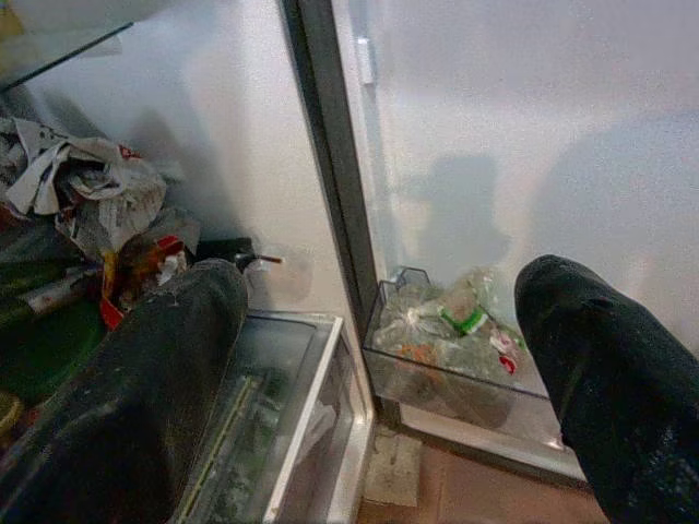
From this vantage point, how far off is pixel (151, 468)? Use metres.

0.06

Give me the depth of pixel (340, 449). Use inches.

28

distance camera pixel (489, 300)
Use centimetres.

46

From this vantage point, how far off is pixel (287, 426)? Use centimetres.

51

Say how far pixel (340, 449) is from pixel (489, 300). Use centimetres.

40

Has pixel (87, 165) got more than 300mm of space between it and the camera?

Yes.

